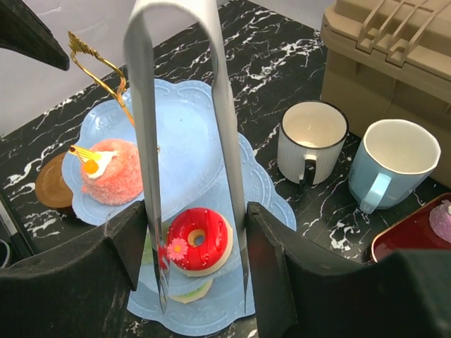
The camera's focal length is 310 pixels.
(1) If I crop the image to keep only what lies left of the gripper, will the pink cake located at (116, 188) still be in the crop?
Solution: yes
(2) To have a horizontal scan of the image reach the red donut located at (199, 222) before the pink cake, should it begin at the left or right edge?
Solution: right
